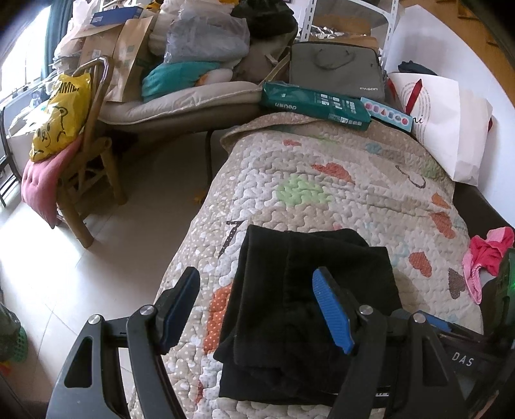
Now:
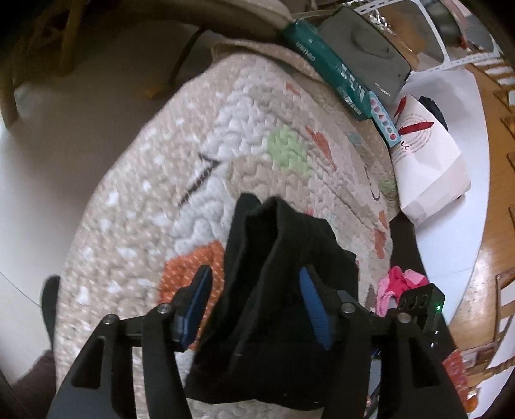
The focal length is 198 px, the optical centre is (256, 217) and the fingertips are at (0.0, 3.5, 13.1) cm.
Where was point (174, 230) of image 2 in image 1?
[216, 272]
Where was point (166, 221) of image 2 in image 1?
[211, 268]
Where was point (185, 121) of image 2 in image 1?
[214, 205]
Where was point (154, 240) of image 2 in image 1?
[205, 281]
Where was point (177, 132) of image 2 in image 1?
[210, 214]
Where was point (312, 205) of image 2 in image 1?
[338, 222]
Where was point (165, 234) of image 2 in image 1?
[211, 276]
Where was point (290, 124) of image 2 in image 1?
[295, 171]
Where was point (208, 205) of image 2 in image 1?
[238, 250]
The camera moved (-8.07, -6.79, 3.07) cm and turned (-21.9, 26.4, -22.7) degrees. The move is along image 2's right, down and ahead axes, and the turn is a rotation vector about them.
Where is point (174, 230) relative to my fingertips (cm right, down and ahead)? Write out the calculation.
Same point in image 1: (216, 272)
Lens distortion: small
With the camera's turn undone = (216, 272) rotated by (21.9, -26.4, 22.7) degrees = (98, 154)
Disparity in x = 98 - 174 = -76 px
Pixels from centre = 98 - 256 = -158 px
Depth = (focal length · move right - pixels from centre · move ahead) / disparity = (198 · (-8.07) - (-158) · 3.07) / (-76) = (-1597.86 - (-485.06)) / (-76) = -1112.8 / (-76) = 14.6 cm
Right of the camera ≈ -6.5 cm
Down from the camera ≈ 1.1 cm
From the fingertips = (right, down, depth) - fingertips = (-6.5, 1.1, 14.6) - (0.0, 3.5, 13.1) = (-6.5, -2.4, 1.5) cm
Would the fingertips close on that exact spot? no
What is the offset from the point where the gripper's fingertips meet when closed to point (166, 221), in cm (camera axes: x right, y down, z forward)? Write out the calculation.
Same point in image 1: (211, 268)
Lens distortion: small
With the camera's turn undone = (211, 268) rotated by (21.9, -26.4, 22.7) degrees = (91, 146)
Disparity in x = 91 - 166 = -75 px
Pixels from centre = 91 - 256 = -165 px
Depth = (focal length · move right - pixels from centre · move ahead) / disparity = (198 · (-8.07) - (-165) · 3.07) / (-75) = (-1597.86 - (-506.55)) / (-75) = -1091.31 / (-75) = 14.6 cm
Right of the camera ≈ -7.1 cm
Down from the camera ≈ 0.4 cm
From the fingertips = (right, down, depth) - fingertips = (-7.1, 0.4, 14.6) - (0.0, 3.5, 13.1) = (-7.1, -3.1, 1.5) cm
Would the fingertips close on that exact spot? no
